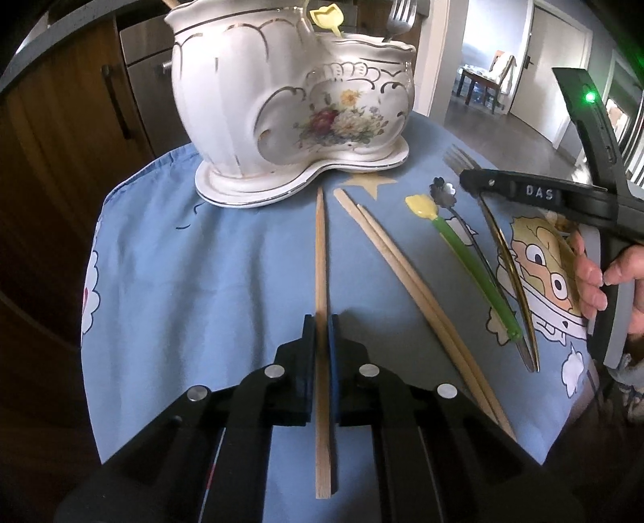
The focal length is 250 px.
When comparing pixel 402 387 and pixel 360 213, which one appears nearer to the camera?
pixel 402 387

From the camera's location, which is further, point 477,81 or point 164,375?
point 477,81

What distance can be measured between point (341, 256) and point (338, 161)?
0.251ft

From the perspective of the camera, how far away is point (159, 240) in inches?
6.02

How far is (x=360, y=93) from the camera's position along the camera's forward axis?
12.6 centimetres

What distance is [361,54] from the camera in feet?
0.355

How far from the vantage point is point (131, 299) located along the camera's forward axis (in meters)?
0.127

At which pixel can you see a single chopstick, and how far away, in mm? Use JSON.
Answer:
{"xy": [320, 257], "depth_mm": 151}

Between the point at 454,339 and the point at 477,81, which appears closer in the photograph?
the point at 454,339

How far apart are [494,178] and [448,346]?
138mm

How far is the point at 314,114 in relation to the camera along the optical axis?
5.02 inches

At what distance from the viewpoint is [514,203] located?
19.6cm

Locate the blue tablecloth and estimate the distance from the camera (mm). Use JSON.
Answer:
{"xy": [209, 274], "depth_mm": 142}

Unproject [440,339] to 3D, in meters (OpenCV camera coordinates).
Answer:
(0.068, 0.042, 0.122)

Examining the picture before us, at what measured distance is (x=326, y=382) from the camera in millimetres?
111

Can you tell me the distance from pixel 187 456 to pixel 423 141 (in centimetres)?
32.1

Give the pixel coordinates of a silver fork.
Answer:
[398,22]

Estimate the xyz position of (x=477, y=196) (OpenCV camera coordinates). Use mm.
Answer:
(148, -64, 191)

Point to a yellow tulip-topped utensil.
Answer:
(327, 17)

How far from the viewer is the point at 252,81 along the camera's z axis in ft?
0.301

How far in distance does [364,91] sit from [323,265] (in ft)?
0.374
